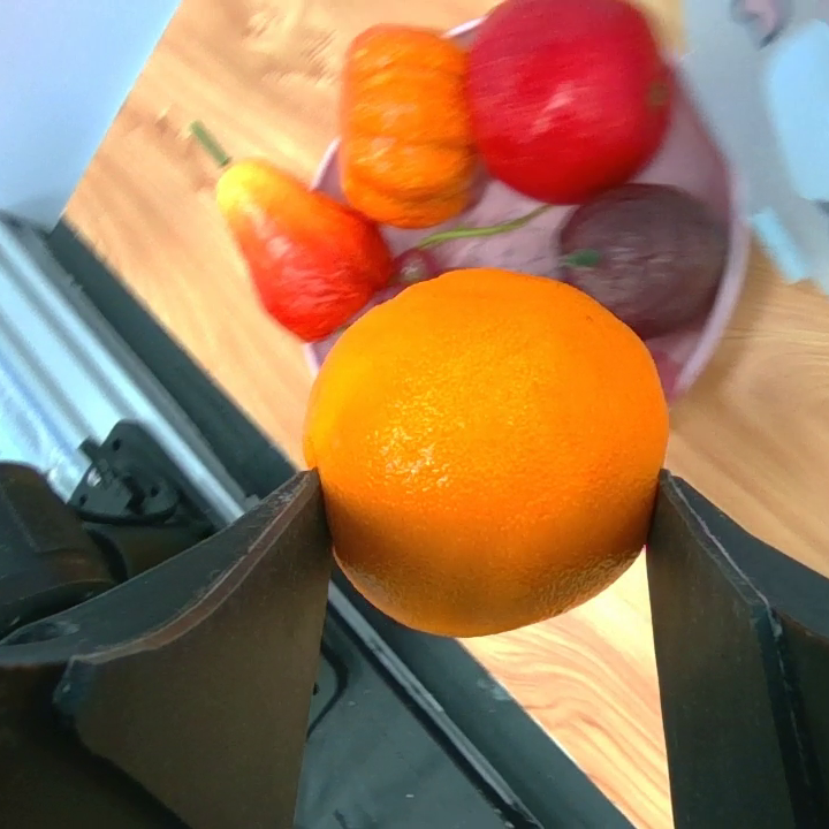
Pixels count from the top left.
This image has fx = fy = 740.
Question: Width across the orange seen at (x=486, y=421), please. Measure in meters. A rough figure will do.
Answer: 0.06 meters.

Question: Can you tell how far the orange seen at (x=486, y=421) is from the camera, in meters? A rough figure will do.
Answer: 0.12 meters.

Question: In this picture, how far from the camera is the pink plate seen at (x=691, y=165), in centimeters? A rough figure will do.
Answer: 29 centimeters.

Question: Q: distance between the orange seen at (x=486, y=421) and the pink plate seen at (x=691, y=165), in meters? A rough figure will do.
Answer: 0.21 meters.

